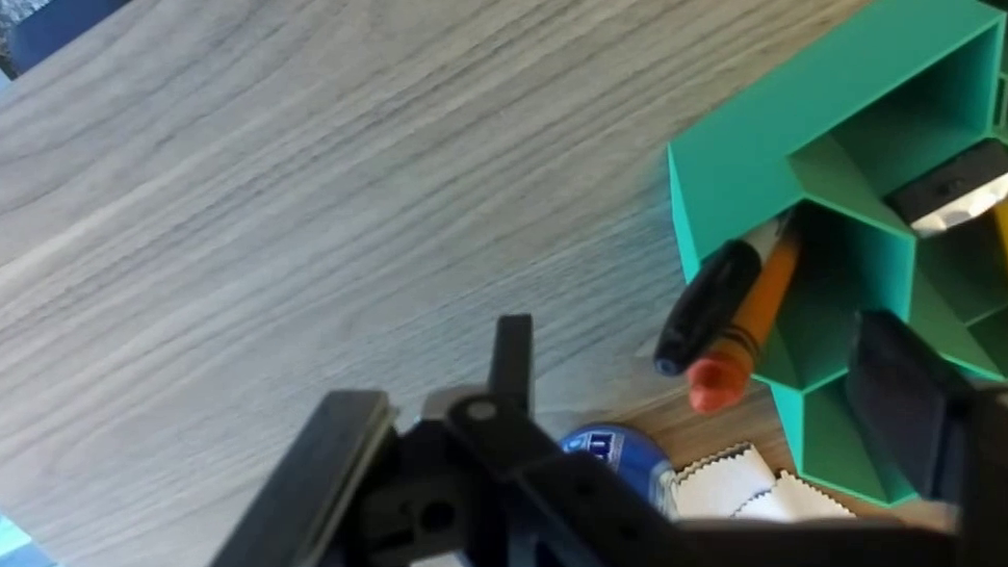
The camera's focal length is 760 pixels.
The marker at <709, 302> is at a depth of 18 centimetres.
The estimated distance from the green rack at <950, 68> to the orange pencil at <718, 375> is 10 centimetres.
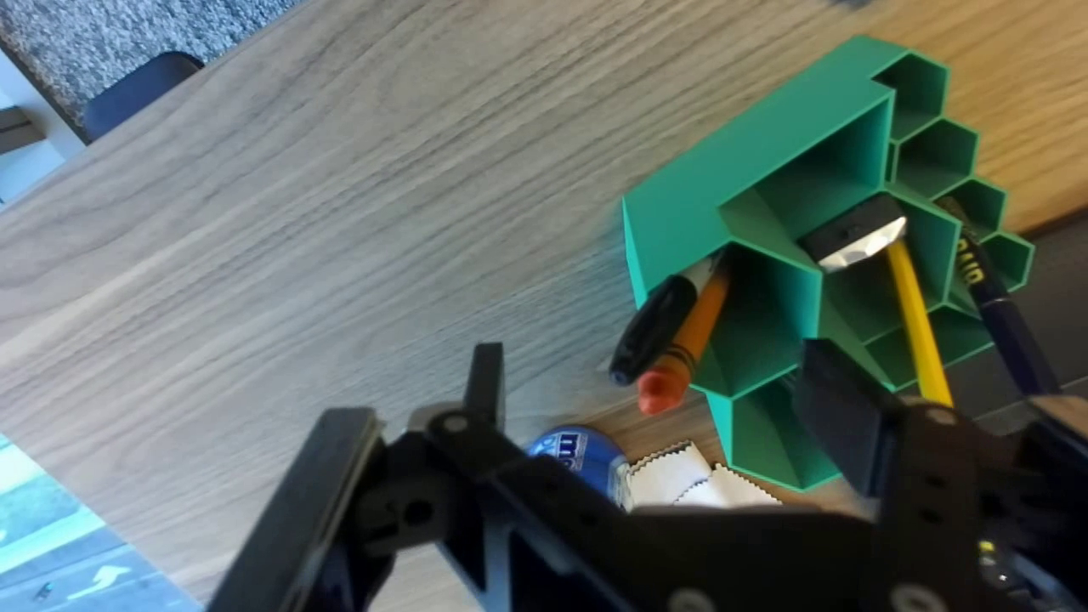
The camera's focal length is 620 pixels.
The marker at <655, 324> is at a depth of 18 centimetres.
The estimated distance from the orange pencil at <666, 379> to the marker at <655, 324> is 2 centimetres.
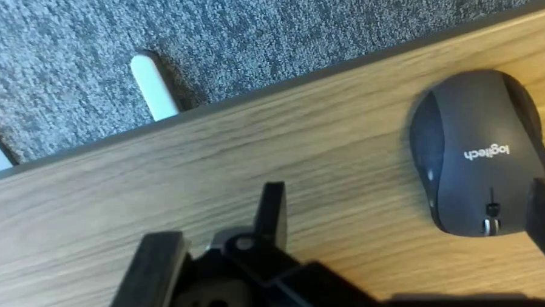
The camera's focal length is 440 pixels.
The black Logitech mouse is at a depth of 21 centimetres.
